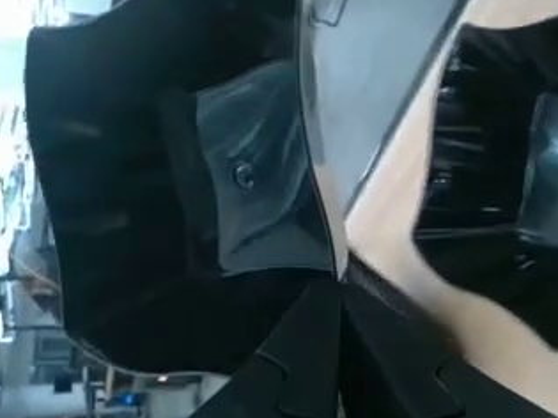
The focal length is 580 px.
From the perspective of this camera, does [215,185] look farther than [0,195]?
No

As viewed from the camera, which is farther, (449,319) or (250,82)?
(449,319)

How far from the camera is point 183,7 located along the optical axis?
139 mm

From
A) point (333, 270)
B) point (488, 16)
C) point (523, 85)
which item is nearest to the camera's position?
point (333, 270)

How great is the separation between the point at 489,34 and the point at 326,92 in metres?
2.802

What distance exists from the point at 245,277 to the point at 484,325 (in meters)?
0.140

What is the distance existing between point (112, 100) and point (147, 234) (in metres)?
0.035

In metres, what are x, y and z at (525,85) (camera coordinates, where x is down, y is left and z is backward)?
(-0.042, -0.084, -0.197)

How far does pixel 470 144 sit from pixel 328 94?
277.3cm

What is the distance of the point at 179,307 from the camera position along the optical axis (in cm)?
14.3

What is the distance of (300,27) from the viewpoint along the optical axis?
13.3cm

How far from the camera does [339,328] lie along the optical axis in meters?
0.086

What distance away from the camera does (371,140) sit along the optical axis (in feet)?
8.114

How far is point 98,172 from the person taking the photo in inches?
5.73

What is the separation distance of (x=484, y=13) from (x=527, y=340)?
0.447 feet

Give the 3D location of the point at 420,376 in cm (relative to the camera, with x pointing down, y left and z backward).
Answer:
(2.0, -1.7, -7.0)

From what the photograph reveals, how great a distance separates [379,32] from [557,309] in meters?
2.397

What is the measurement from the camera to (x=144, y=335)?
139mm

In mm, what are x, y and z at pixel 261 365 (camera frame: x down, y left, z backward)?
(20, 2, -72)

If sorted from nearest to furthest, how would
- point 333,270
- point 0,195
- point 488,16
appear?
point 333,270, point 488,16, point 0,195

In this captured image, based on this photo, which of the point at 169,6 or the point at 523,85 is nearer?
the point at 169,6

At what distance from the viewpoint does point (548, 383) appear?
0.677 feet

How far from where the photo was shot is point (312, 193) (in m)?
0.137
